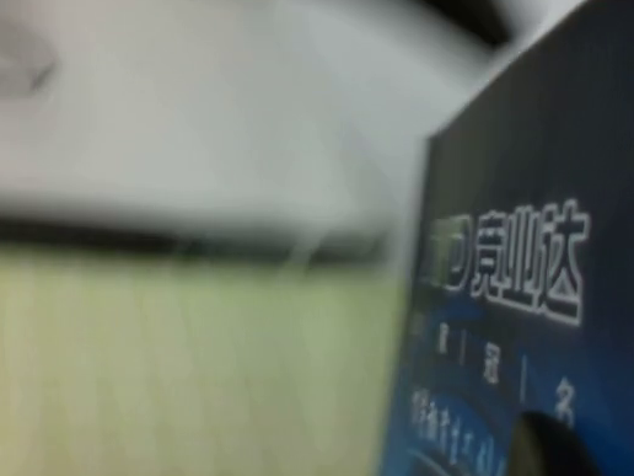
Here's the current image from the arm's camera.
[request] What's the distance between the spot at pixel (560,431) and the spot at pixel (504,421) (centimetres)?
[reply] 3.1
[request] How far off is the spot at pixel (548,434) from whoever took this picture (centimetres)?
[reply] 10.2
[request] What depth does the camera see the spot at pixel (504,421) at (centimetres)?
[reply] 13.4
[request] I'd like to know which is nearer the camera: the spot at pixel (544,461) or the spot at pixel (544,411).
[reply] spot at pixel (544,461)
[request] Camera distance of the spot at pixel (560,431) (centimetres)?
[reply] 10.4
